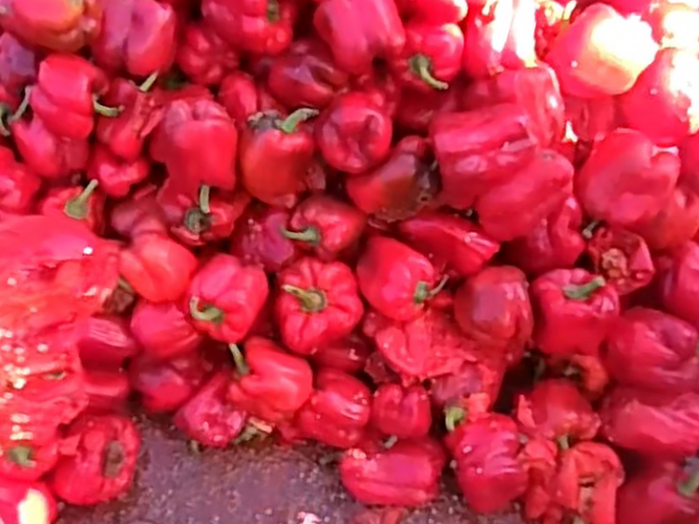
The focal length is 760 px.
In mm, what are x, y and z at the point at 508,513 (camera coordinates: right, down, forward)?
(177, 281, 852)

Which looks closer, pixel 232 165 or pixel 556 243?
pixel 232 165

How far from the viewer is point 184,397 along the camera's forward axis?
2.858 feet

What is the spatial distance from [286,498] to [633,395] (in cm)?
39.8

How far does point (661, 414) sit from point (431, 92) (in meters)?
0.43

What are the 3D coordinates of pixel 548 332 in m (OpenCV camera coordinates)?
(0.213, 0.076, 0.827)

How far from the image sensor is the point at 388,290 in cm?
81.7

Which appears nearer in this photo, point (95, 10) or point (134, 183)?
point (95, 10)

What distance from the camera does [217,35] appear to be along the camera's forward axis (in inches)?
33.50

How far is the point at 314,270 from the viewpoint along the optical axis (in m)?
0.84

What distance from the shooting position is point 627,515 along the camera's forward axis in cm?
80.1

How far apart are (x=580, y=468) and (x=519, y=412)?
0.08 meters

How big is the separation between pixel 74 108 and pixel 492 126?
0.42 meters

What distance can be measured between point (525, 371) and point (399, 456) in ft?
0.66

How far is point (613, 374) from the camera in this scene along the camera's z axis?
33.33 inches

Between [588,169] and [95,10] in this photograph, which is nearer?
[95,10]

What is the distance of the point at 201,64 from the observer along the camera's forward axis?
0.87 metres

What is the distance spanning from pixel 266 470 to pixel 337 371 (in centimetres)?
14.5

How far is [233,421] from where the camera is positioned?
87.8 cm

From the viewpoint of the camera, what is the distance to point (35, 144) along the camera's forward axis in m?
0.82

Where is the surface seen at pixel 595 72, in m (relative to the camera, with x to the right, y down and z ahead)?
(0.263, -0.203, 0.837)
